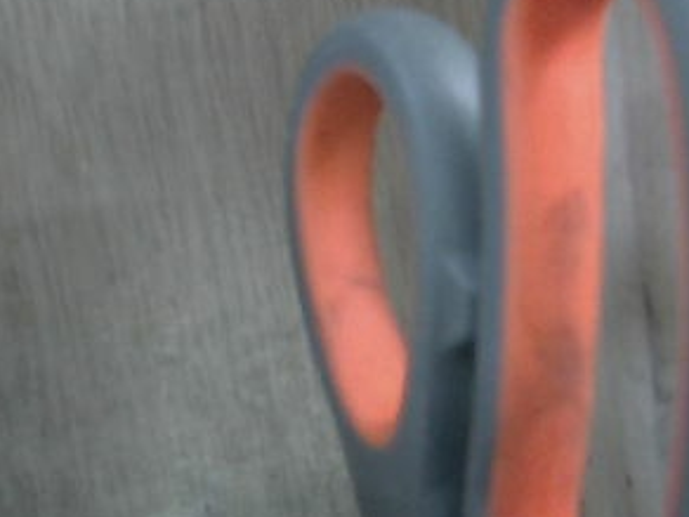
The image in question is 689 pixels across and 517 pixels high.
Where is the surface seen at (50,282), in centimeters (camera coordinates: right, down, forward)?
(-4.6, 0.4, 17.3)

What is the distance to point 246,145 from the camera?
175 mm

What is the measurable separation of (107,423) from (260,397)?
0.025m

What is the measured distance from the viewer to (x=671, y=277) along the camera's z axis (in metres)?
0.145

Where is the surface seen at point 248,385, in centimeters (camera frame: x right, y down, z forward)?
(-1.6, 2.1, 17.8)

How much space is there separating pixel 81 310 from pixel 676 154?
0.414 feet

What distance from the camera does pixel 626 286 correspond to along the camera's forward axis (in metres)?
0.150

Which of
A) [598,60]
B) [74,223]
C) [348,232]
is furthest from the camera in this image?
[74,223]

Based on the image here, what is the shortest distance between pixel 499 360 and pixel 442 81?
2.5 cm

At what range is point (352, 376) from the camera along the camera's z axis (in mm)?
118

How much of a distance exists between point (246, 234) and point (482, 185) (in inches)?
3.67

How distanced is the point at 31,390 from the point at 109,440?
0.048ft

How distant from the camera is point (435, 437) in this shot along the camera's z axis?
96 millimetres

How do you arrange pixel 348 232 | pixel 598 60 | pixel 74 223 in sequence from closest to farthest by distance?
pixel 598 60, pixel 348 232, pixel 74 223

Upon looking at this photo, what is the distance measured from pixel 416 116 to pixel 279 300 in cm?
8.6

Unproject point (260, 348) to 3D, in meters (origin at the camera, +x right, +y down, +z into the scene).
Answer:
(-0.014, 0.015, 0.178)

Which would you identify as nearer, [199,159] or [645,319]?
[645,319]

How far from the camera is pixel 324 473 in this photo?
182mm

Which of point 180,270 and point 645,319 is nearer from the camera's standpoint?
point 645,319

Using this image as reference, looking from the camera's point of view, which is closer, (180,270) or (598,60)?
(598,60)

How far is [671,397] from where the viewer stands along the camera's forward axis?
5.79 inches

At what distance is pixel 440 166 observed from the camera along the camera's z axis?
0.092m

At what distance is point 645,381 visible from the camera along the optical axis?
15.1 centimetres
